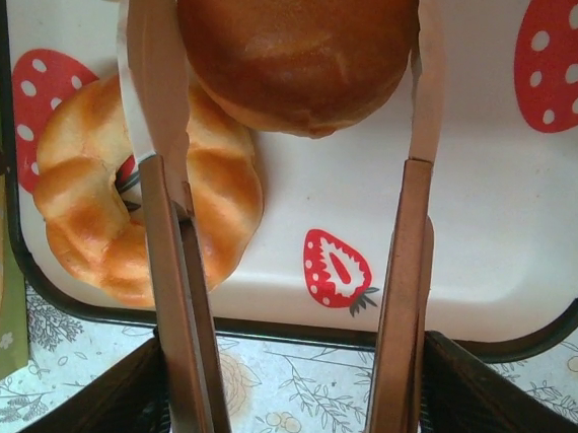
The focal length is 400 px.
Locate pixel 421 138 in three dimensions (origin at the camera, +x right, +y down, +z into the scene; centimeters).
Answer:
(2.9, -1.7, 8.6)

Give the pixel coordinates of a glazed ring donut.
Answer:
(113, 217)

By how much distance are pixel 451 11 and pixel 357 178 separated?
0.079 m

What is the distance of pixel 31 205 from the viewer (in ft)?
0.634

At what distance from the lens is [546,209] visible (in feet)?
0.555

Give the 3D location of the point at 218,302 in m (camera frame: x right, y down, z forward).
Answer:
(-0.035, 0.042, 0.193)

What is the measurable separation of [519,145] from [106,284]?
0.624ft

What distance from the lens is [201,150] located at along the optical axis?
161 millimetres

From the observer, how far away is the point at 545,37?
160mm

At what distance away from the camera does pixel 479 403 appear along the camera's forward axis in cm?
6.2

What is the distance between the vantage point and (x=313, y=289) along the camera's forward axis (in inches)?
7.38

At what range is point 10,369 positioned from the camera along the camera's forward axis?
0.207 meters

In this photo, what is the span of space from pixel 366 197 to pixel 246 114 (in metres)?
0.072

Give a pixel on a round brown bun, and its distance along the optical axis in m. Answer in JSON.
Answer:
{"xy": [295, 45], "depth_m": 0.116}

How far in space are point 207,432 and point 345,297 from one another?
0.390 feet

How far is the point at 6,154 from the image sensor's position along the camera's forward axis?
18.9 centimetres

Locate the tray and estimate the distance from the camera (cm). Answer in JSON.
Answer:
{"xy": [488, 227], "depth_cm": 17.3}

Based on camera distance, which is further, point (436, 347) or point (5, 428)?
point (5, 428)

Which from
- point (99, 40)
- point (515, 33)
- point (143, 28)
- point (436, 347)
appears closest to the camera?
point (436, 347)

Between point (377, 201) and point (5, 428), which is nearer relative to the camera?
point (377, 201)
